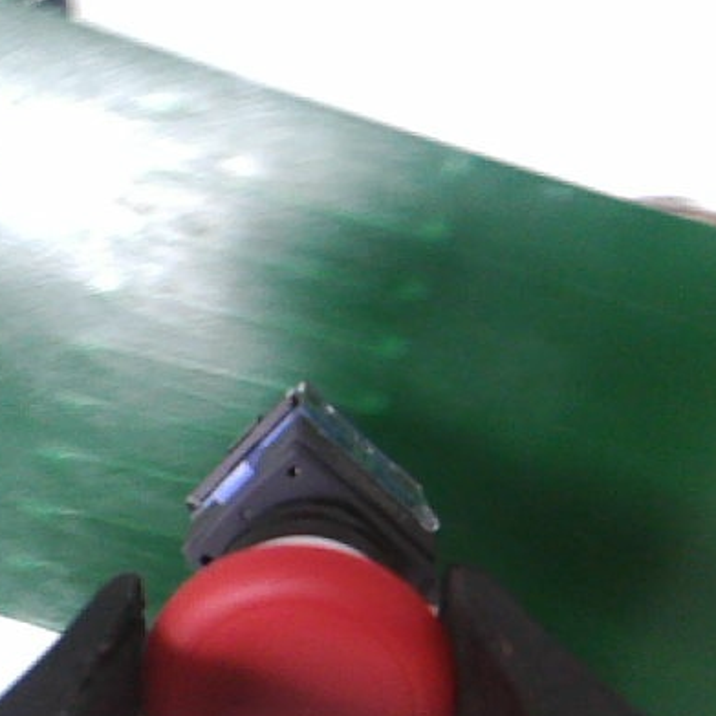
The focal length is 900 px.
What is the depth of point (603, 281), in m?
0.22
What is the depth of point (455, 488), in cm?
23.0
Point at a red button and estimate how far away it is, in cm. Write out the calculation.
Pixel: (301, 665)
Opposite edges: (145, 688), (453, 688)
Apparent size = 453 - 145 = 308 px
Actual size ≈ 3.4 cm
Distance from the camera = focal length × actual size / apparent size = 900 × 3.4 / 308 = 9.9 cm
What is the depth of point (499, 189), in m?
0.22
